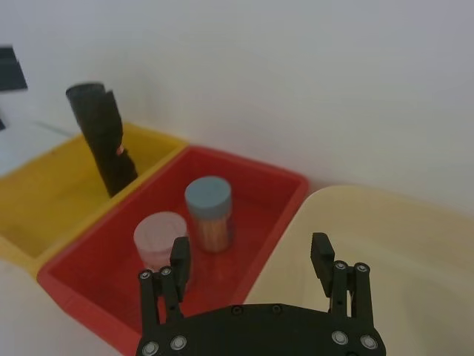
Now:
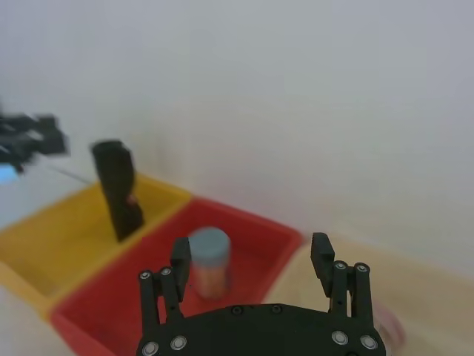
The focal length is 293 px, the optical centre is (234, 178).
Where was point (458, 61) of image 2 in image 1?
out of view
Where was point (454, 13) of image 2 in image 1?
out of view
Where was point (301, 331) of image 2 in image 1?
on the gripper
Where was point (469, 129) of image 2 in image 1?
out of view
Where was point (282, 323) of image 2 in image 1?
on the gripper
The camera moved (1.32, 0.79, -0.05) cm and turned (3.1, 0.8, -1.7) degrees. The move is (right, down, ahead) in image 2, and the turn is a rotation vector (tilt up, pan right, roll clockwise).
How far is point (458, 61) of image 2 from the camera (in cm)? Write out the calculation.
Same point in image 1: out of view, so can't triangulate
Estimated depth ≈ 24.7 cm
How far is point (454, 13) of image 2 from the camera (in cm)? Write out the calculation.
Same point in image 1: out of view, so can't triangulate
Estimated depth ≈ 23.6 cm
